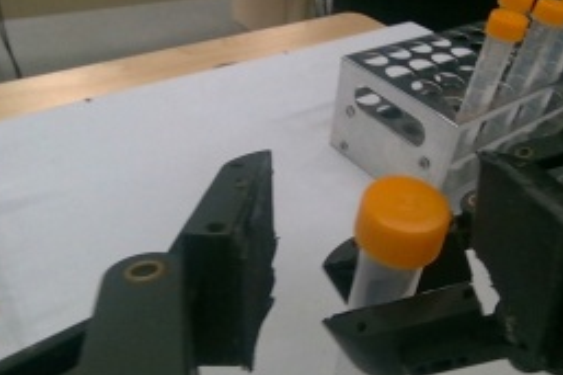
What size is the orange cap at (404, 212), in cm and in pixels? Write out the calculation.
Physical size ≈ 2.4 cm
Endpoints: (391, 267), (413, 177)
Size in pixels = √((413 − 391)² + (267 − 177)²) = 93 px
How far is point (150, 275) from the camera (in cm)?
7.0
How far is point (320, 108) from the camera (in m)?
0.413
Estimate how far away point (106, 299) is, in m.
0.064
